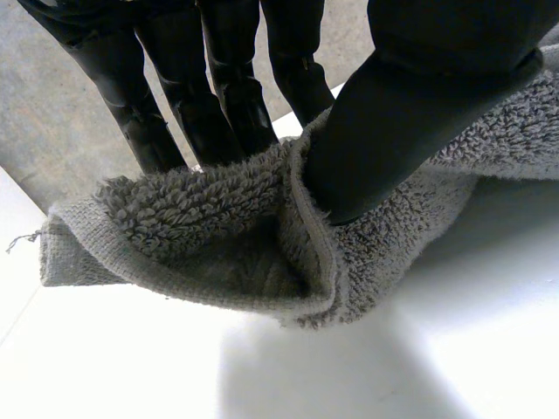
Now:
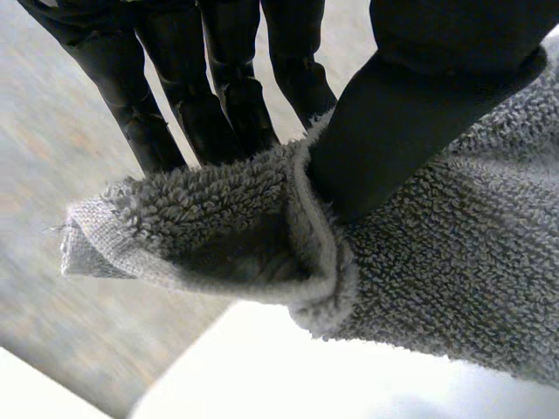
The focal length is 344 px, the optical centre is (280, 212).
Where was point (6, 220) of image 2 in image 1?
out of view
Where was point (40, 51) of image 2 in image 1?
out of view
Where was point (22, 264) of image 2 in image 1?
out of view
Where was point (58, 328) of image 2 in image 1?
[23, 132]
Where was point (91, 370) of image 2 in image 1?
[47, 182]
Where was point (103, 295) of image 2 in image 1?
[70, 114]
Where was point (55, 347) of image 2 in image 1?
[17, 149]
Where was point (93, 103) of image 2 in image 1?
out of view
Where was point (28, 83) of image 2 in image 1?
out of view
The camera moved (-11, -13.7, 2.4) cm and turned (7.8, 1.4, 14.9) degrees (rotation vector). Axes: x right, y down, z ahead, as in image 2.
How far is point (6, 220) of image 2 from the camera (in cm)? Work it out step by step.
Match in image 1: out of view, so can't triangulate
Depth ≈ 53.7 cm
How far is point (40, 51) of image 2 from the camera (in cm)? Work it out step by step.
Match in image 1: out of view, so can't triangulate
Depth ≈ 52.5 cm
